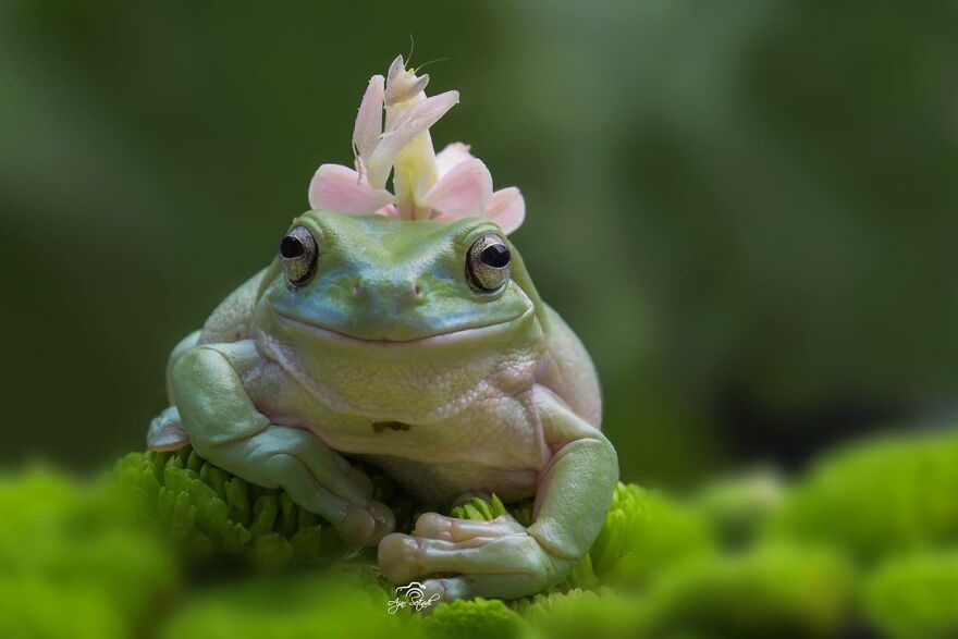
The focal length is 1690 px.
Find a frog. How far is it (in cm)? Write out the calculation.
Position in the image: (404, 385)
Endpoints: (265, 268), (591, 542)
Apparent span = √((591 − 265)² + (542 − 268)²) = 426 px
True span ≈ 4.7 cm
Distance = focal length × true span / apparent span = 1690 × 4.7 / 426 = 18.6 cm
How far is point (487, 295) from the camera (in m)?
0.187
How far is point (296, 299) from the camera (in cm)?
18.5
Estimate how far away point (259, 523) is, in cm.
17.6
